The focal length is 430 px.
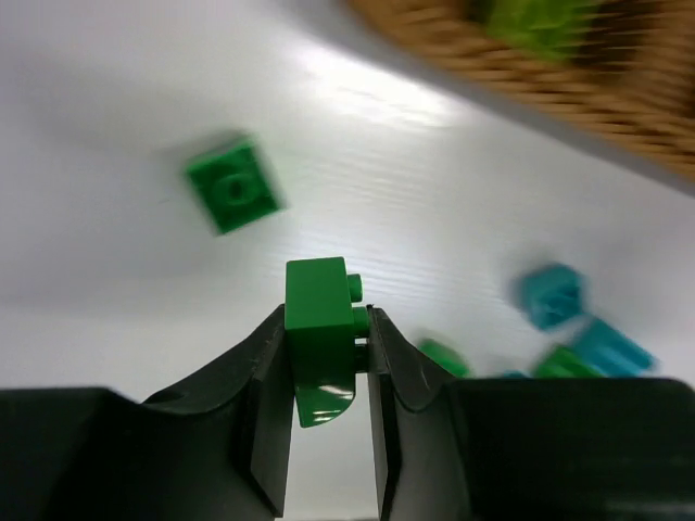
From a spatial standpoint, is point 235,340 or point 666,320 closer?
point 235,340

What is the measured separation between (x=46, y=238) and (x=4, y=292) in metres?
0.034

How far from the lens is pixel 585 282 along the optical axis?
289mm

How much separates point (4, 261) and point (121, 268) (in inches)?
1.81

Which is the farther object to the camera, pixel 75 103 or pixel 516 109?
pixel 516 109

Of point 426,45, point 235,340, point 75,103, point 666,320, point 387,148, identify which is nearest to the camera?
point 426,45

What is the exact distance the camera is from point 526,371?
0.313 meters

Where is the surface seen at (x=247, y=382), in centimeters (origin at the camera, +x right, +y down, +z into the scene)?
(-2.0, 2.3, 8.0)

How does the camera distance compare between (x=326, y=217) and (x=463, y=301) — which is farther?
(x=463, y=301)

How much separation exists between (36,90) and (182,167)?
0.191ft

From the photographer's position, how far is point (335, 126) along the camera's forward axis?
0.198 m

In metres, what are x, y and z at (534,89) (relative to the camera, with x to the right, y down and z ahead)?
(0.066, -0.062, 0.153)

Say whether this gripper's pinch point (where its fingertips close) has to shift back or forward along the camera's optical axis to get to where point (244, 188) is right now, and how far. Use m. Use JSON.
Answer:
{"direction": "forward", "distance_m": 0.031}

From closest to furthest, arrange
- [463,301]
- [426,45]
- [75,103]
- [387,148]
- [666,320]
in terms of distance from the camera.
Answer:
1. [426,45]
2. [75,103]
3. [387,148]
4. [463,301]
5. [666,320]

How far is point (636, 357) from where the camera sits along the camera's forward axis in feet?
1.007

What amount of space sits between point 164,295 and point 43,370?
0.072m

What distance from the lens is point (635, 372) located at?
12.13 inches

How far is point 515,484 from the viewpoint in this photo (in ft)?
0.097

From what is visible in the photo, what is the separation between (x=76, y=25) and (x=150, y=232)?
0.085 metres

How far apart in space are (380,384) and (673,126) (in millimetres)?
177

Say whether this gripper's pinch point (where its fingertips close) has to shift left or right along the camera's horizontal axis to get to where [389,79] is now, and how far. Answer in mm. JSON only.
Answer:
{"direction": "right", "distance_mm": 24}

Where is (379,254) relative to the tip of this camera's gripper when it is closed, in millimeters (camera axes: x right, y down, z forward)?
(22, -22, 86)

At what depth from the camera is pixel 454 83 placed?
204 millimetres

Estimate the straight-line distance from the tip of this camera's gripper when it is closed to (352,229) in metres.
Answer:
0.083

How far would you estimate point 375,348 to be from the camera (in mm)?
104

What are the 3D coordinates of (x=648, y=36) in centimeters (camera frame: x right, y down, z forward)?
(15.1, -11.4, 21.4)

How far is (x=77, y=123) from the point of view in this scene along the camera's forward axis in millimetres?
170
